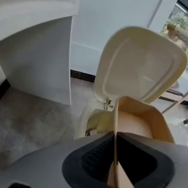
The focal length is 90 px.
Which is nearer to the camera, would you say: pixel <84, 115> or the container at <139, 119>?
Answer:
container at <139, 119>
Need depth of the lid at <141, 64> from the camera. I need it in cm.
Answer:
16.0
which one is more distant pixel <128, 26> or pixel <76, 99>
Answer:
pixel <76, 99>
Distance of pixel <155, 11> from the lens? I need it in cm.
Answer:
35.4
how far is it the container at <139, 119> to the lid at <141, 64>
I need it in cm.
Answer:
11.6
